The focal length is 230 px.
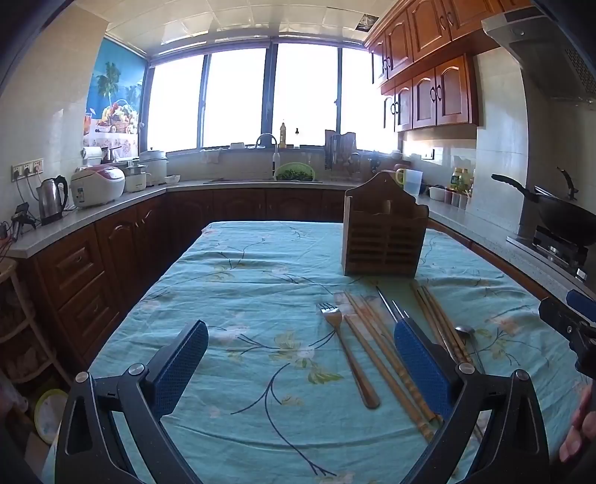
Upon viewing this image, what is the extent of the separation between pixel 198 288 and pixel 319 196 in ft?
3.950

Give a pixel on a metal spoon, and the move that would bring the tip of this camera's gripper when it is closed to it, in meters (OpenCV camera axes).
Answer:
(466, 331), offset (0.243, 0.076, 0.129)

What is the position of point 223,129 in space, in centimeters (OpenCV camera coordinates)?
(-74.0, -122.4, 191.0)

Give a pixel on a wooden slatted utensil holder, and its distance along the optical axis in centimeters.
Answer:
(384, 231), 37.6 centimeters

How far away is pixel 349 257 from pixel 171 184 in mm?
1670

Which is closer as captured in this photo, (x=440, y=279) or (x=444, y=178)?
(x=440, y=279)

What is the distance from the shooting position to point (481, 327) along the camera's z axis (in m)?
0.263

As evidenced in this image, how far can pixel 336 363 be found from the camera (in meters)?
0.224

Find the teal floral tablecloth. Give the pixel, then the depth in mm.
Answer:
(261,290), 352 mm

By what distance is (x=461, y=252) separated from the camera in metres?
0.534

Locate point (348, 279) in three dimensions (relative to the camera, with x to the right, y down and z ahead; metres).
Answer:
(0.085, 0.041, 0.399)

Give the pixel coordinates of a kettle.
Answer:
(52,199)

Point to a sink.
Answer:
(248, 180)

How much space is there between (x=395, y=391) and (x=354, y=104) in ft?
7.556

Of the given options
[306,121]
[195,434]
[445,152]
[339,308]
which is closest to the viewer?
[195,434]

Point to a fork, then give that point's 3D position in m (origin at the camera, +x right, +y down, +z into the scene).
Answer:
(348, 350), at (0.055, 0.107, 0.243)

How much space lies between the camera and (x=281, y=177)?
65.00 inches

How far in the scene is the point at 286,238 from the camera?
0.569 metres

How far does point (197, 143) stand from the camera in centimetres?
187.3

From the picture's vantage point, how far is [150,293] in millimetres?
311

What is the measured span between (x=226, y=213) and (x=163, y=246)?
0.505 metres

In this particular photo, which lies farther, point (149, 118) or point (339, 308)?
point (149, 118)

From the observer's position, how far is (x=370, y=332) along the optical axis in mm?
271
